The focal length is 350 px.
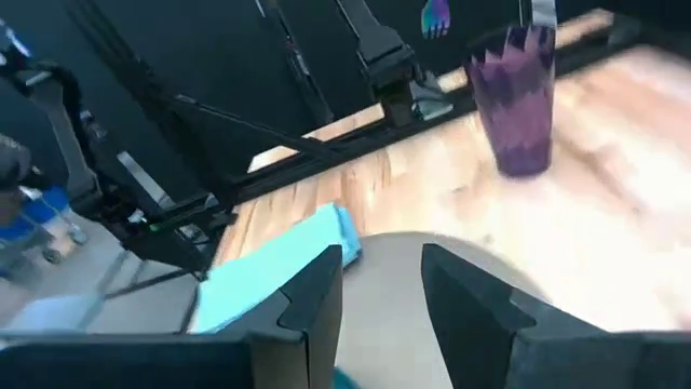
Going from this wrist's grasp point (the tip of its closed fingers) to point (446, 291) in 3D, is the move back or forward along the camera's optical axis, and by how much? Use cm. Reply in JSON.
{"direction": "back", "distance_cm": 2.5}

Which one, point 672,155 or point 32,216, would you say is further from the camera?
point 32,216

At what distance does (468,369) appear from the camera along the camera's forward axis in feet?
0.245

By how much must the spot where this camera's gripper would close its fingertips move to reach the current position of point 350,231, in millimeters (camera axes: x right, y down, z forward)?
(-5, 28, 352)

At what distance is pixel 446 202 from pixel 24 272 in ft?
13.064

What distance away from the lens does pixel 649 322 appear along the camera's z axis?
0.857ft

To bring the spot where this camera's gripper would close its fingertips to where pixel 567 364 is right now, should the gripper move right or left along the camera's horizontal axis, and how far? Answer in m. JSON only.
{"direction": "right", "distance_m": 0.019}

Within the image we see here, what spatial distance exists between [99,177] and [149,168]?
0.896 m

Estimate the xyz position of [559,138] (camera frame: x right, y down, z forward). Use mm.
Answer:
(276, -74, 449)

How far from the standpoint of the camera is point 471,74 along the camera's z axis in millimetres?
368

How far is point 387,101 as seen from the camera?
0.570 metres

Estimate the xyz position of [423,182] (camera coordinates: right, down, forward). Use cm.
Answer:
(11.0, -2.0, 49.9)

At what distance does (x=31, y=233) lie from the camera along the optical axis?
121.06 inches

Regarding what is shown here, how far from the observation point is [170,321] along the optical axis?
1783 millimetres

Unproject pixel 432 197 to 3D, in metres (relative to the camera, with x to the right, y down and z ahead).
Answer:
(0.115, 0.001, 0.468)

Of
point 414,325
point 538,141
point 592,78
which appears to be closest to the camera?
point 414,325

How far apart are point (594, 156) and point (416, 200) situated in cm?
21.3

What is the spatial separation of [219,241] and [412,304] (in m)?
0.382

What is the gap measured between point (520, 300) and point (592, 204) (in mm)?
364

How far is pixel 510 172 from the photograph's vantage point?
0.427 meters

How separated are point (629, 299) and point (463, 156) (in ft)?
0.899

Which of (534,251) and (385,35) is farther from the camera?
(385,35)

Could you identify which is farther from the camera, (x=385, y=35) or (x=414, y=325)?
(x=385, y=35)

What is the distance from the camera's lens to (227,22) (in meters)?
1.192

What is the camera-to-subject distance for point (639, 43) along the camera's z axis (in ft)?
1.713

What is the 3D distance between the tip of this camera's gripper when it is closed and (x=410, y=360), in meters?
0.247

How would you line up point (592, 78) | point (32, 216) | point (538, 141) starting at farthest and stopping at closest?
point (32, 216), point (592, 78), point (538, 141)
